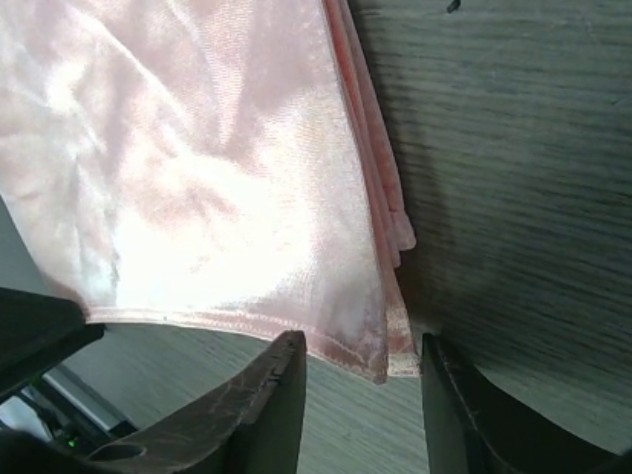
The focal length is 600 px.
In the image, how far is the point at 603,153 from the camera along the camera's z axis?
0.10 metres

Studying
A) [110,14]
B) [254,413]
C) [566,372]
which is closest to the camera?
[254,413]

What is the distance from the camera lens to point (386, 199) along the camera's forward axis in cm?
13.4

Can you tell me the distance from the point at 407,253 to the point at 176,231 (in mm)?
94

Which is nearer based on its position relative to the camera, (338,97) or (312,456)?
(338,97)

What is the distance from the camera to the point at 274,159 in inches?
6.02

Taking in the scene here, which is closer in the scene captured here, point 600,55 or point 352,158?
point 600,55

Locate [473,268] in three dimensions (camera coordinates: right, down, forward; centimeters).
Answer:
(3.5, 0.7, 13.0)

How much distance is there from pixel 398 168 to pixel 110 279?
0.17 metres

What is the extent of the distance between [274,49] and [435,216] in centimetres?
5.1

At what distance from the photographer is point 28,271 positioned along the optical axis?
0.40 m

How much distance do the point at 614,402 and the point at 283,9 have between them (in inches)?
4.23

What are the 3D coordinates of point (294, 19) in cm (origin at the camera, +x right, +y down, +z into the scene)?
(-0.4, -4.5, 12.9)

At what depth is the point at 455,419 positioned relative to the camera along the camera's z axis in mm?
89

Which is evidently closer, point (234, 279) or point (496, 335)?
point (496, 335)

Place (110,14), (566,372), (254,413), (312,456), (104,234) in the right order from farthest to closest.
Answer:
(104,234) → (312,456) → (110,14) → (566,372) → (254,413)

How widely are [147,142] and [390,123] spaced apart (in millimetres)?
95

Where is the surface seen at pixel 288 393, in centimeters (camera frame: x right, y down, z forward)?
(-0.5, 3.1, 11.8)

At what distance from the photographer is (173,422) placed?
9.0 cm

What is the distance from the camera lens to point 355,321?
0.15 m

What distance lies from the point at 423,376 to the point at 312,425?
8.4 centimetres

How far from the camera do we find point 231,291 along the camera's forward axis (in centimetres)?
19.7

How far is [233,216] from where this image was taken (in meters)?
0.18
